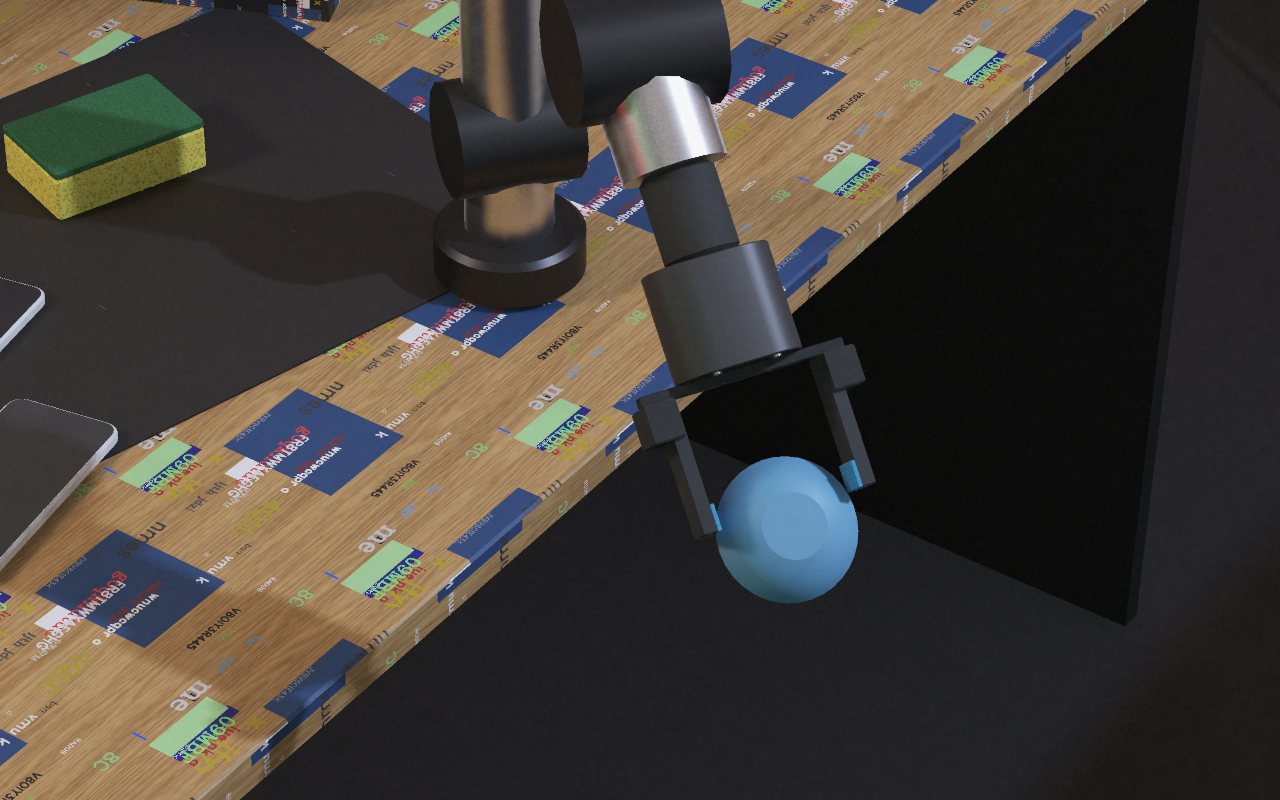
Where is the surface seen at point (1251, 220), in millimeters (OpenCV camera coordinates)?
(602, -177, 3669)

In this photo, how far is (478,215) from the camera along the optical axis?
2.36 metres

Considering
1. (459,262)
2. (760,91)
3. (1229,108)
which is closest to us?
(459,262)

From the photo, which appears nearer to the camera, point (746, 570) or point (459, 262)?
point (746, 570)

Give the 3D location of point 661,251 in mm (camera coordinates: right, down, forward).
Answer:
(11, -78, 1961)

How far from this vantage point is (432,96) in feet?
7.71

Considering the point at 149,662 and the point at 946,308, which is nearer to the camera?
the point at 149,662

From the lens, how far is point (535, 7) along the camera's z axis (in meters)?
2.27

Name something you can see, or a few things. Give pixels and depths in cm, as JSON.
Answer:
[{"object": "bowl", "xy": [787, 529], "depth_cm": 194.6}]

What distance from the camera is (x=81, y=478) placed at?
2.23 metres

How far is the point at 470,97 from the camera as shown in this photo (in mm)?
2312

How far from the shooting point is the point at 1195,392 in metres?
3.44

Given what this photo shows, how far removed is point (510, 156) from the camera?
2.32 metres

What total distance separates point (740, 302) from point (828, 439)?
1.34m

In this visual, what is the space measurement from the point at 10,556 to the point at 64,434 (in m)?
0.11

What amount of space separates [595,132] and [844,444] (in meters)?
0.63

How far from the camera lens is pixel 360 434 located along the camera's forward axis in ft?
7.46

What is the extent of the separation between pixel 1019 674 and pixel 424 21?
833 millimetres
